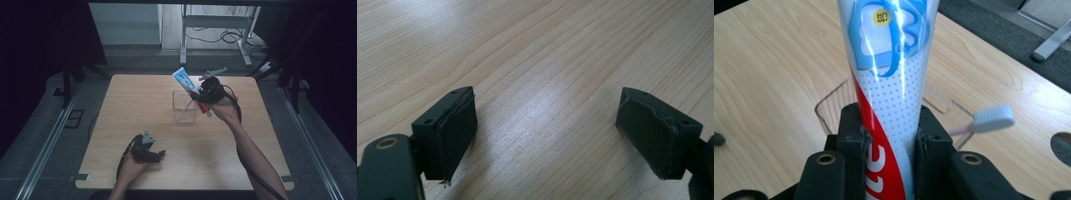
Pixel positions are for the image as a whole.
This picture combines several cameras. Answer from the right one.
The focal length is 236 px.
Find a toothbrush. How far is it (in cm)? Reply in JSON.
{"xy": [988, 120], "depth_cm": 16.8}
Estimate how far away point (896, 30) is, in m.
0.07
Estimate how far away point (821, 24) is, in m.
0.42
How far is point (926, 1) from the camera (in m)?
0.07
